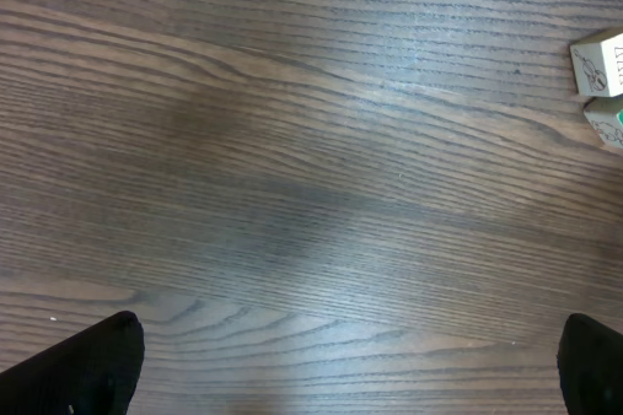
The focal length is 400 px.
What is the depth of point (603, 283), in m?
0.281
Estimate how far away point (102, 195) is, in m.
0.241
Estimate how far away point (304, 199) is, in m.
0.250
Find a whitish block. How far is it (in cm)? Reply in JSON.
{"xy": [616, 57], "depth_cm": 20.6}
